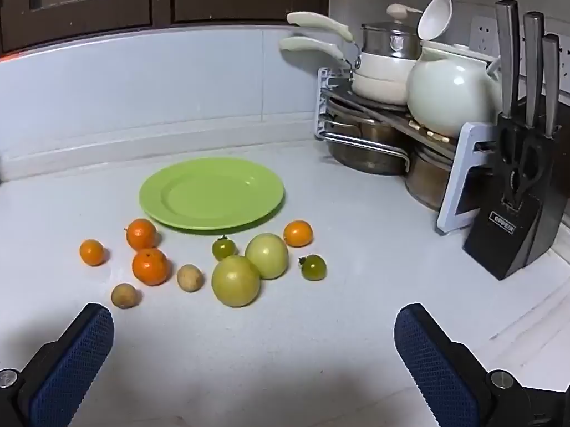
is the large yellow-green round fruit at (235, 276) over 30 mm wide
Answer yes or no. Yes
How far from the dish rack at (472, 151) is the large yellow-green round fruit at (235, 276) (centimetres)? 33.7 cm
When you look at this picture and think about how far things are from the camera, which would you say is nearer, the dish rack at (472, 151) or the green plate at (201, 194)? The dish rack
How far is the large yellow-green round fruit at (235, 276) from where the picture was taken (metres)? 0.330 m
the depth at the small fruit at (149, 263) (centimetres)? 35.5 cm
